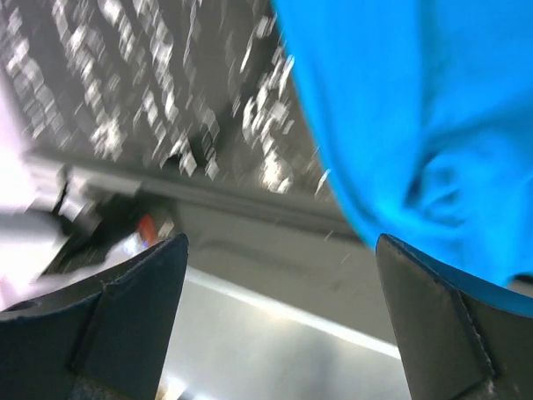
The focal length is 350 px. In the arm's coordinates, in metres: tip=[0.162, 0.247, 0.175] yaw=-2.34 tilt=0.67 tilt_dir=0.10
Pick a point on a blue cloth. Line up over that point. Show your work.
Blue cloth: pixel (431, 84)
Going straight down, the gripper lands at: (385, 148)
Error right in the image ≈ 0.026 m
Error up in the image ≈ 0.049 m
Image right, in the arm's axes = (cos(yaw), sin(yaw)) = (cos(-2.34), sin(-2.34)) = (-0.696, -0.718)
Image up, in the arm's axes = (-sin(yaw), cos(yaw)) = (0.718, -0.696)
Move = error right × image right + error up × image up = 0.026 × (-0.696, -0.718) + 0.049 × (0.718, -0.696) = (0.017, -0.053) m
New position = tip + move = (0.162, 0.247) + (0.017, -0.053) = (0.179, 0.194) m
Distance to move = √(0.017² + (-0.053)²) = 0.056 m
Lined up before the move (within 0.02 m)? 0.056 ≥ 0.02, so no
